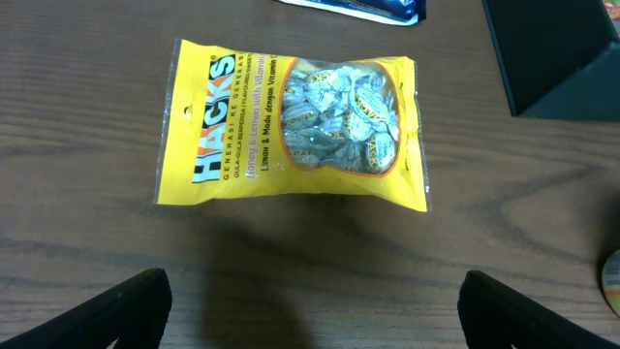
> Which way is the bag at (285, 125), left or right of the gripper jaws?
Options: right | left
left
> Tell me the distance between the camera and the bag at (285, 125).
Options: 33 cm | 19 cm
19 cm
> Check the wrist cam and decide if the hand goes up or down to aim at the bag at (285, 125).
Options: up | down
up
